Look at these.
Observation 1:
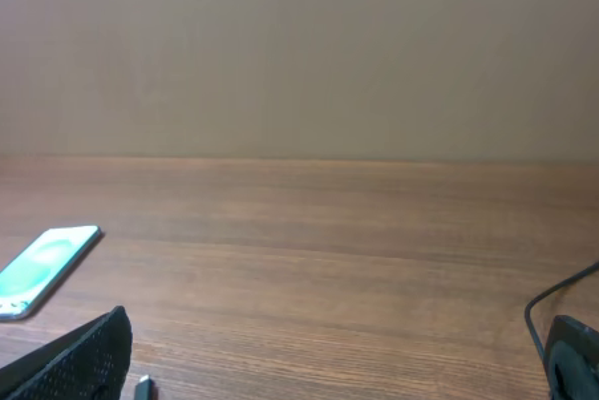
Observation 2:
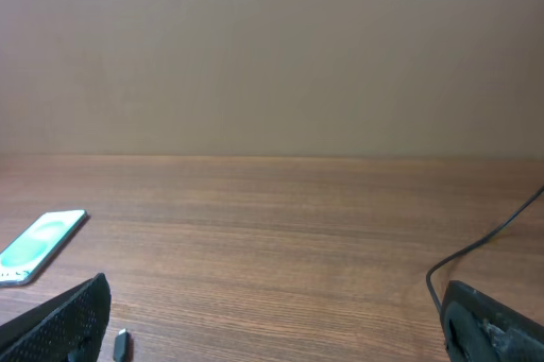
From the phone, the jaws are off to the right as seen in the photo.
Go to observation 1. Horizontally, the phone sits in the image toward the left.
